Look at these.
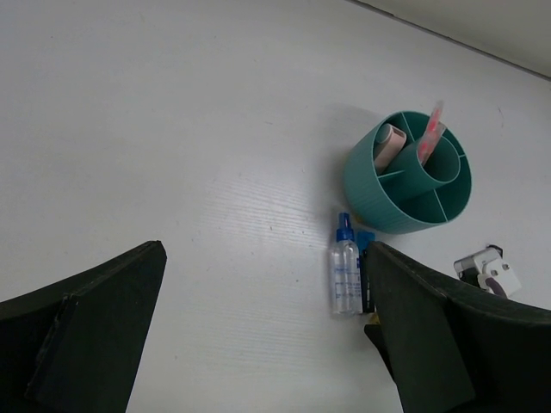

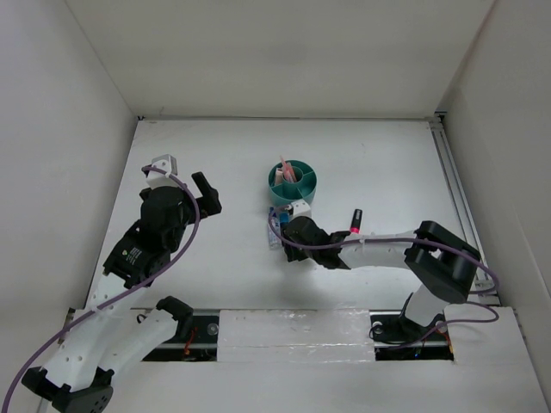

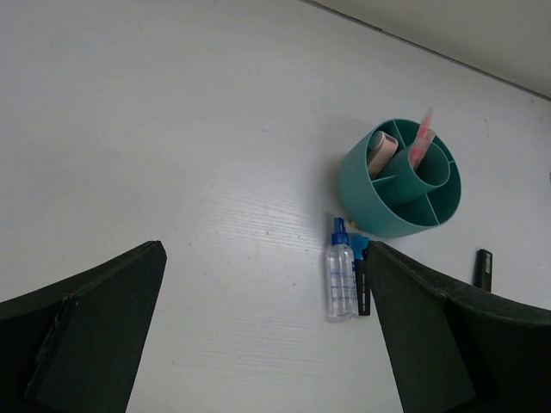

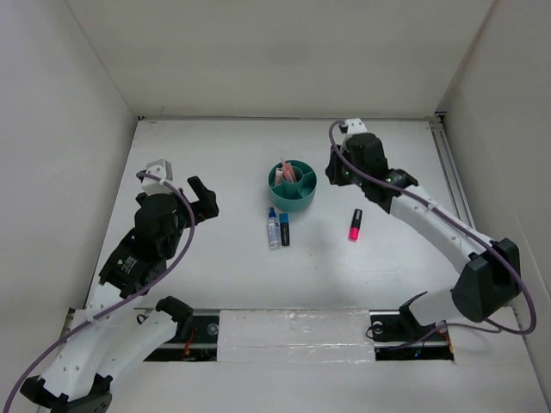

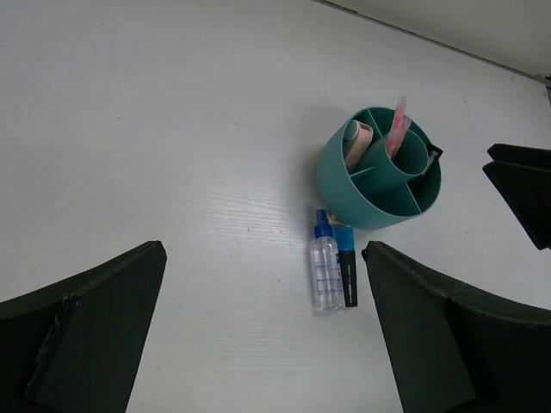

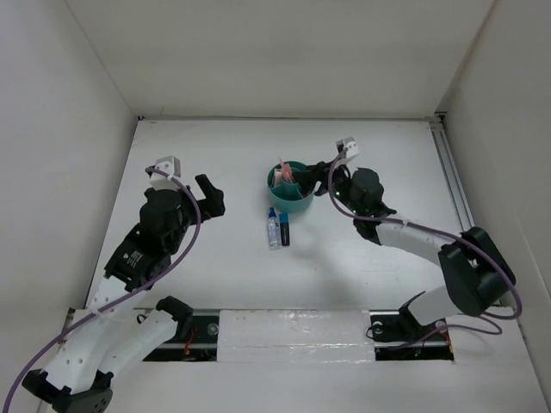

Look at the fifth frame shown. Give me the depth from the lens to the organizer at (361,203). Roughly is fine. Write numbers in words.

Thirty-nine centimetres.

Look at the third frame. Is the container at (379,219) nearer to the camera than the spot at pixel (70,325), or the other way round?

The spot at pixel (70,325).

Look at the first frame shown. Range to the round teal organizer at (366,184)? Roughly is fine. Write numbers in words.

Forty centimetres.

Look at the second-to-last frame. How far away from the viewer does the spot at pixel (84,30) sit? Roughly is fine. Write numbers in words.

Forty-two centimetres.

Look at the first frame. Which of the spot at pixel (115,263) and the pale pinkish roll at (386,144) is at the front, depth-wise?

The spot at pixel (115,263).

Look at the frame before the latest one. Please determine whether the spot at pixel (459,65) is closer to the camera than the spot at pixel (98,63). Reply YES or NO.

NO.

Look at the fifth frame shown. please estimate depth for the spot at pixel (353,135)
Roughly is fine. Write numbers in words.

Forty-one centimetres.

